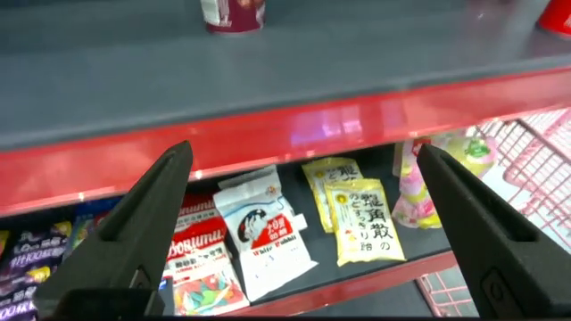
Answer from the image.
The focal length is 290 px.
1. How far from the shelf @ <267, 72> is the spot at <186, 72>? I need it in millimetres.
70 millimetres
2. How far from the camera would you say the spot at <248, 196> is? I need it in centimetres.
60.4 centimetres
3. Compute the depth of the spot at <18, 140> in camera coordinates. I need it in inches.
7.5 inches
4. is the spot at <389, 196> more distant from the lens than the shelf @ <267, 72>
Yes
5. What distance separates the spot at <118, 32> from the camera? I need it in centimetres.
31.4 centimetres
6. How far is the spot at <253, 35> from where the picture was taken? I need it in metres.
0.297 metres
